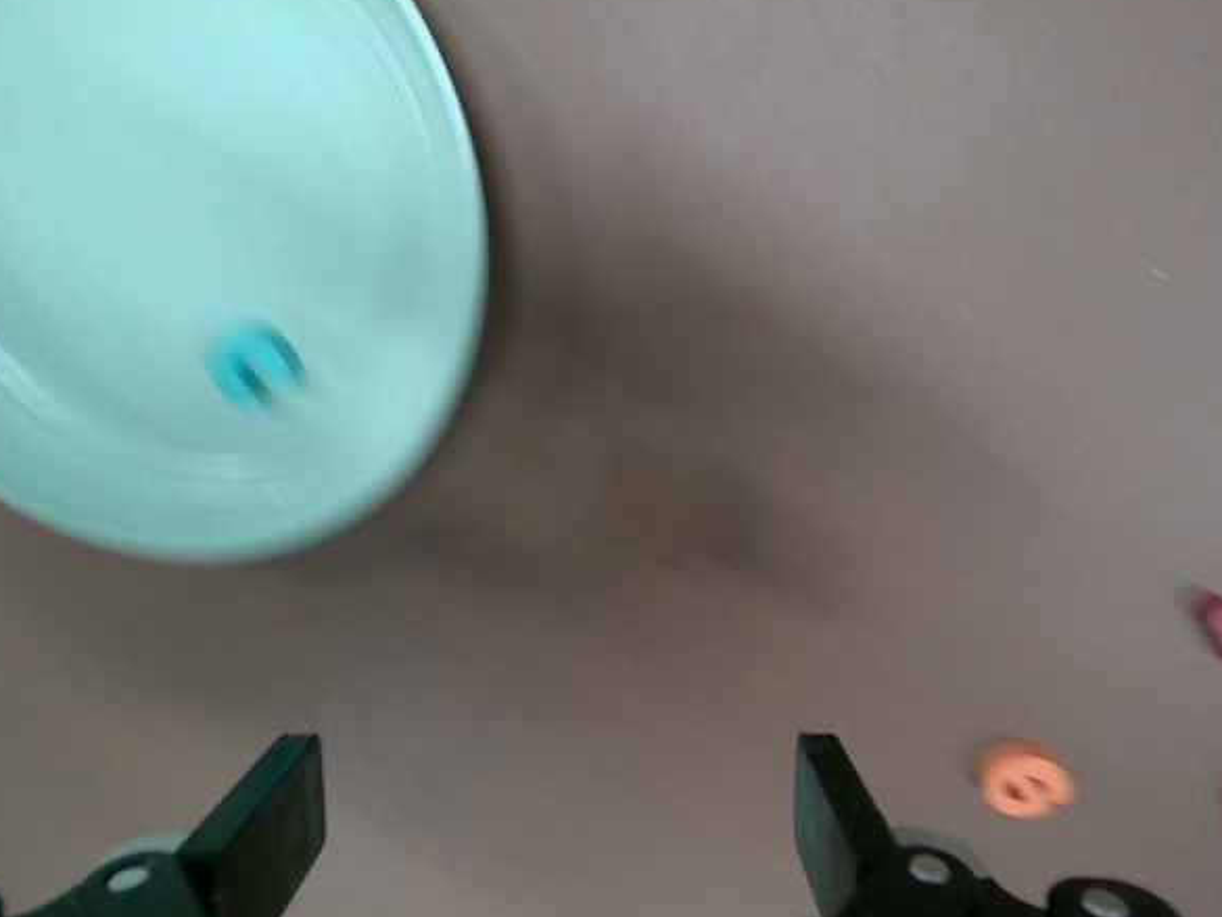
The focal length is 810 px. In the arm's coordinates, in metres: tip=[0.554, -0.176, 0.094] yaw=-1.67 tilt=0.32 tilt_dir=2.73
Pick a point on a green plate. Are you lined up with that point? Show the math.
Green plate: at (420, 186)
Going straight down, the gripper lands at: (611, 522)
Offset right in the picture ≈ -0.050 m
Offset up in the picture ≈ 0.102 m
Picture right, in the arm's axes = (cos(yaw), sin(yaw)) = (cos(-1.67), sin(-1.67)) = (-0.099, -0.995)
Picture up, in the arm's axes = (-sin(yaw), cos(yaw)) = (0.995, -0.099)
Move = offset right · picture right + offset up · picture up = -0.050 · (-0.099, -0.995) + 0.102 · (0.995, -0.099) = (0.106, 0.040) m
Target = tip + move = (0.554, -0.176) + (0.106, 0.040) = (0.660, -0.136) m
Distance to move = √(0.106² + 0.040²) = 0.113 m
Lined up (within 0.02 m)? 0.113 ≥ 0.02, so no
